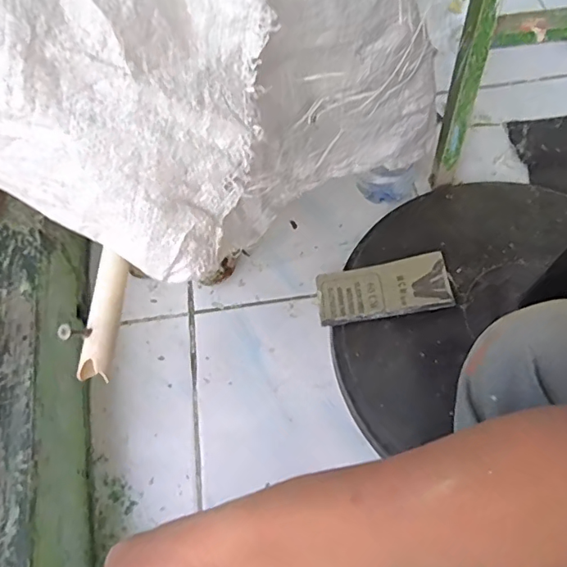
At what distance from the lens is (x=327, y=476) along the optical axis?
259mm

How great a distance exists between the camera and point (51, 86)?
0.263 metres

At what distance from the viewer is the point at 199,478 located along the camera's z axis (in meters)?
0.496

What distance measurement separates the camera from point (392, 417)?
0.483 m

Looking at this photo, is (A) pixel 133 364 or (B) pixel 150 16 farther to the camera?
(A) pixel 133 364

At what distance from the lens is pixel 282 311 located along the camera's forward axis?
57.7cm

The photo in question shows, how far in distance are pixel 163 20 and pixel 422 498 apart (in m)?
0.287

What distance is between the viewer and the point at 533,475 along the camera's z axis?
236mm

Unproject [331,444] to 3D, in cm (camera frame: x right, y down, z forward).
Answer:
(4.8, 16.3, 50.7)

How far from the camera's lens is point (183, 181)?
12.87 inches

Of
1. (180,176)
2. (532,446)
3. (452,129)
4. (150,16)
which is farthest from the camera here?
(452,129)

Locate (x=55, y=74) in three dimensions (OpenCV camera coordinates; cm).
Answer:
(-11.9, -11.0, 26.2)

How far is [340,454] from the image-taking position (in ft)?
1.652

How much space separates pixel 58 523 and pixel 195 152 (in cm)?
32.4

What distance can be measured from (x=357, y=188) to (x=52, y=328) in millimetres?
394

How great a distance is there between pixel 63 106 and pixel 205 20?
0.099m

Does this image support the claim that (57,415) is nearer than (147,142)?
No

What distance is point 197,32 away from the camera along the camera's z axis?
300 millimetres

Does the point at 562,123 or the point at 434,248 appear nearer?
the point at 434,248

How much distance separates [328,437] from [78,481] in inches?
9.63

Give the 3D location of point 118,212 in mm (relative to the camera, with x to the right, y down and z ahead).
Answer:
(-103, -44, 313)

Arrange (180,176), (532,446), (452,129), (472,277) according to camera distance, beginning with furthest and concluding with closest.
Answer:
(452,129) → (472,277) → (180,176) → (532,446)

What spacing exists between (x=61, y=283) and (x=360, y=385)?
1.090 ft
